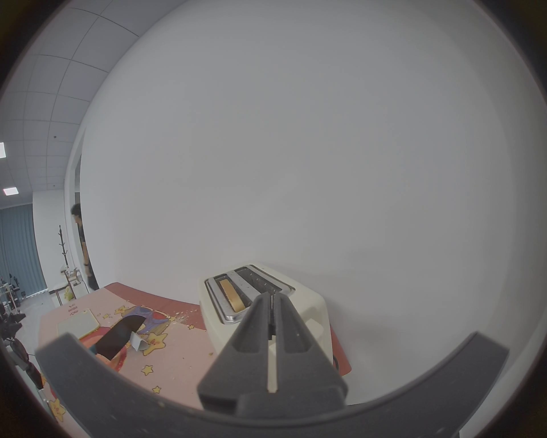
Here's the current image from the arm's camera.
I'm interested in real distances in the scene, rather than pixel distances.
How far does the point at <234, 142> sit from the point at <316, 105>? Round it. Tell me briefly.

~21 centimetres

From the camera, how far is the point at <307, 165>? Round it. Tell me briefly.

Around 29 centimetres.

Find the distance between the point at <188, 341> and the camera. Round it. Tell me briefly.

Estimated at 25 centimetres.

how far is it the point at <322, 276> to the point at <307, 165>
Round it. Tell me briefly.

24 centimetres or so.

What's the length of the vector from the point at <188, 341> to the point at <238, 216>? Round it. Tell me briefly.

Best guess: 33 centimetres.

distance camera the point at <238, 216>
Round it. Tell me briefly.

Its depth is about 34 centimetres.

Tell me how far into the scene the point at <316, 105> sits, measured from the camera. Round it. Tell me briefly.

Maybe 27 centimetres.

